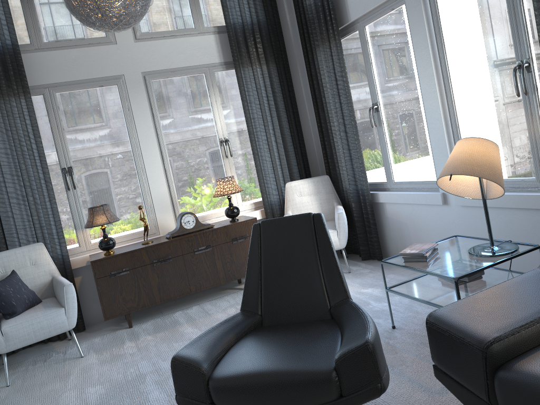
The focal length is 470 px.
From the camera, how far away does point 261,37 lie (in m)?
4.55

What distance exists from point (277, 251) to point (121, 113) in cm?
250

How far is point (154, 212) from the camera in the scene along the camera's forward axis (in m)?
4.26

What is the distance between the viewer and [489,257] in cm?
234

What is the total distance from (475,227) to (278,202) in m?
1.93

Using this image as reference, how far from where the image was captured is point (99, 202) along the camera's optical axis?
4.10 metres

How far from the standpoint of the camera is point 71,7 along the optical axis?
258 centimetres

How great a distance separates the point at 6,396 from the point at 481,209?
3.26 metres

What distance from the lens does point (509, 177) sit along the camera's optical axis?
2.92 meters

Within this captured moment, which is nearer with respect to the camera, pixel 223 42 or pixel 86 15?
pixel 86 15

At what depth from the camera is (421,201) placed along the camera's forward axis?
3583mm

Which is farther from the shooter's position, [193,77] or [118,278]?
[193,77]

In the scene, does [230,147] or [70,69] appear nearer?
[70,69]

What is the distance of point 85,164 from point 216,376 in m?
2.81

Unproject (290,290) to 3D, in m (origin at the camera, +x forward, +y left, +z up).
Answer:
(2.26, -0.10, -0.51)

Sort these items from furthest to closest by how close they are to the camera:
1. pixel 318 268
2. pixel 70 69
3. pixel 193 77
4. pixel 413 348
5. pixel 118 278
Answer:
pixel 193 77 → pixel 70 69 → pixel 118 278 → pixel 413 348 → pixel 318 268

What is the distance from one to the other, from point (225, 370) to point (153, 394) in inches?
36.5

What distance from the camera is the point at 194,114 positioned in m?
4.43

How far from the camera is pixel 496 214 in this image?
300 centimetres

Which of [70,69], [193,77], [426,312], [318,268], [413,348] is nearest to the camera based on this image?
[318,268]

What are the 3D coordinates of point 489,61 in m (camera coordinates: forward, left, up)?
(2.87, -1.35, 0.75)

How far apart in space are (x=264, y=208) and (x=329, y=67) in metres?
1.44

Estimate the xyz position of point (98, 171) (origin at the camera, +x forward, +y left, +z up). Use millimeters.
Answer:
(4099, 1501, 106)
